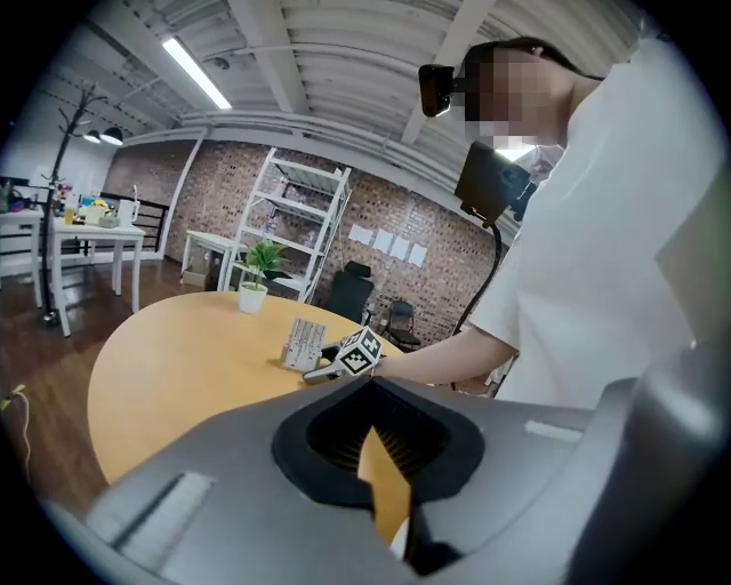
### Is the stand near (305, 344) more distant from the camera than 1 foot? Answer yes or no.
yes

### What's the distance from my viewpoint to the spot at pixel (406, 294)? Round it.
10 feet

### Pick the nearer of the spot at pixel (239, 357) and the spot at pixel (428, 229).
the spot at pixel (239, 357)

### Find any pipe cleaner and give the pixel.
not in this picture

